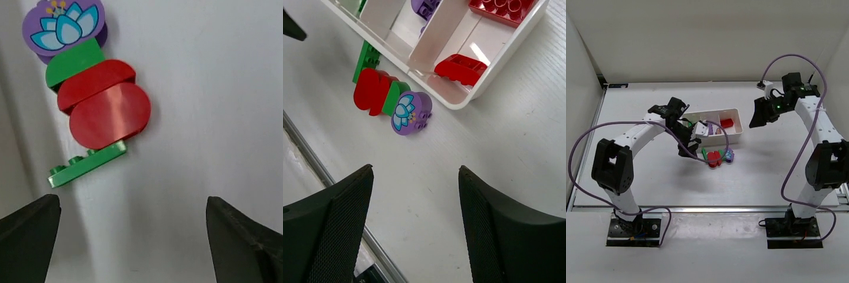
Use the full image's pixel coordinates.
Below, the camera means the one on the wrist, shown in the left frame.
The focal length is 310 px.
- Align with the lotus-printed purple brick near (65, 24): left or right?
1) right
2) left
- 2
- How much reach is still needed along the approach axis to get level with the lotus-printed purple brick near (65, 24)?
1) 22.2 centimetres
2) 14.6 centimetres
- 2
